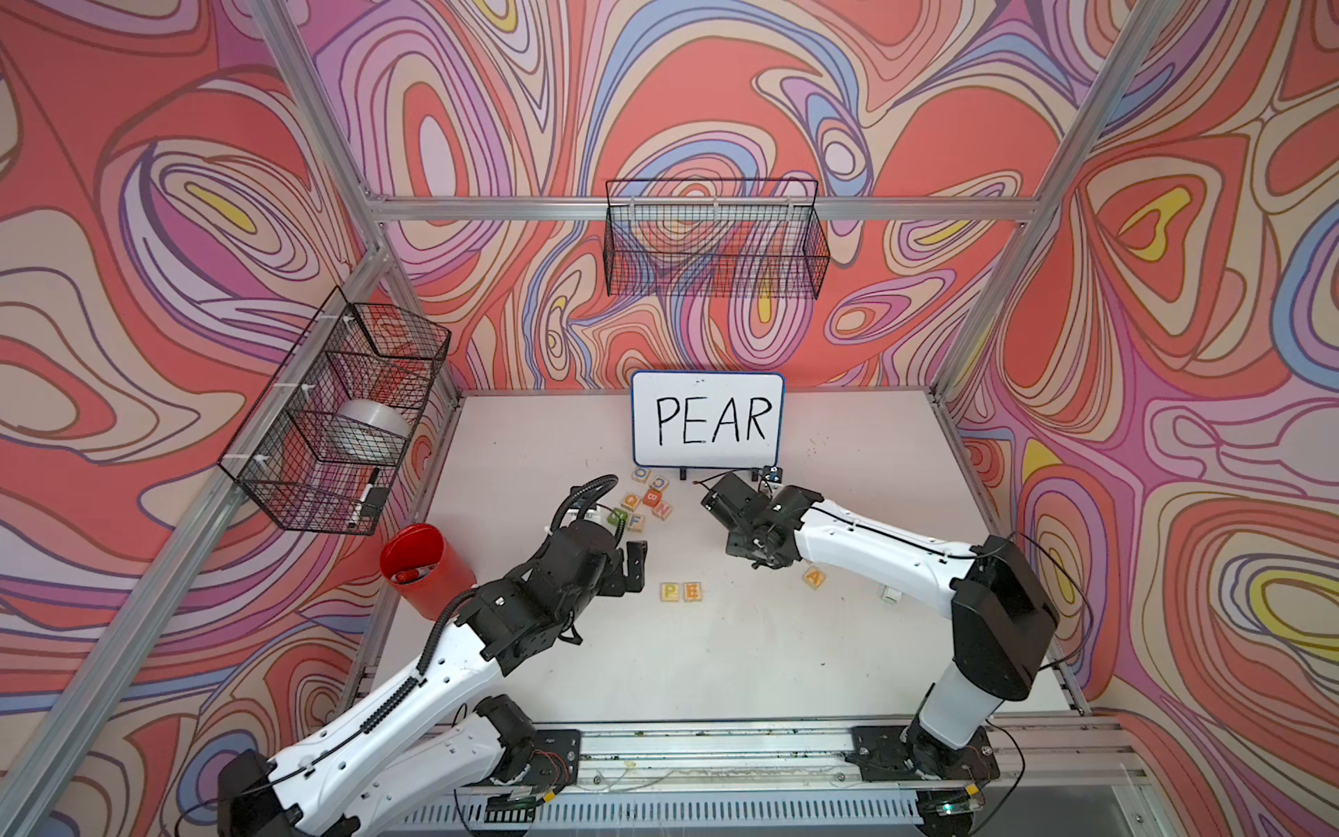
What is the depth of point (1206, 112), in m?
0.646
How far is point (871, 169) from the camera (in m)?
0.894
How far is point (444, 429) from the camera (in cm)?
121.2
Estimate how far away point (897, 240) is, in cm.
98.9
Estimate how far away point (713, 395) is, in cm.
99.8
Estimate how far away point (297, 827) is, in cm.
39.0
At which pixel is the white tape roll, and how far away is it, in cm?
(364, 429), 70.7 cm
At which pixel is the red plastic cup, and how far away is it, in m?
(413, 555), 0.818 m
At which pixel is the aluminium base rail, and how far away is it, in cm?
(792, 780), 73.8 cm
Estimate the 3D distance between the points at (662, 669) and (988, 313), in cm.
97.1
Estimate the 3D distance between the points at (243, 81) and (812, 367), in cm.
109.1
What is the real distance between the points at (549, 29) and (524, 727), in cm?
97.2
